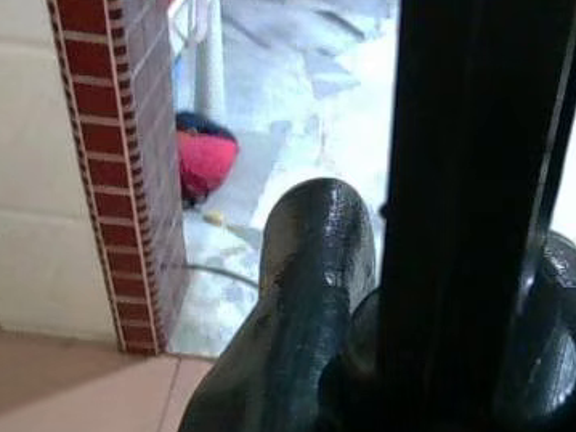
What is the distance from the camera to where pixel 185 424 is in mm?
72

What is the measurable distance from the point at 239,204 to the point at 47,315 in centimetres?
41.9

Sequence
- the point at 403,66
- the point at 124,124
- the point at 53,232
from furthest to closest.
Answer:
the point at 53,232 → the point at 124,124 → the point at 403,66

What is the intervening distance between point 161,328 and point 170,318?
2.02 inches

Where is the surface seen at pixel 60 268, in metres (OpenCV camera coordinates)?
(-0.306, 0.072, 0.936)

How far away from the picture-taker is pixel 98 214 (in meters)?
0.853

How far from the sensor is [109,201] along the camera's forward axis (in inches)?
32.84

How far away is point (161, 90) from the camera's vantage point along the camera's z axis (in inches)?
33.41

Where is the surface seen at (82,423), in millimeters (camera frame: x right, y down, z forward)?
(-278, 283, 937)

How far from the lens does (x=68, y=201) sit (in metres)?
0.852

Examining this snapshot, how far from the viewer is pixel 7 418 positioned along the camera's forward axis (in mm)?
942

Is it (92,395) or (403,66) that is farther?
(92,395)

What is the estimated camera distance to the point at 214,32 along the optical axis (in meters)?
1.339

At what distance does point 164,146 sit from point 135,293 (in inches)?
8.08

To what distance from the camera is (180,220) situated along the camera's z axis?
1.047 meters

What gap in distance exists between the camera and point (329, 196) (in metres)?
0.097

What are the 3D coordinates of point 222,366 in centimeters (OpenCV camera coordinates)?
(-0.7, 1.6, 7.2)

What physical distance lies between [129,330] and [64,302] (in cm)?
9.6

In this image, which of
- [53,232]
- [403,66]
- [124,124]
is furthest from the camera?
[53,232]

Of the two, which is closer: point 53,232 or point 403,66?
point 403,66

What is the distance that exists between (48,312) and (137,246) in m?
0.223

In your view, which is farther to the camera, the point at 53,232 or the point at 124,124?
the point at 53,232

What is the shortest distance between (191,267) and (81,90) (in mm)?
485
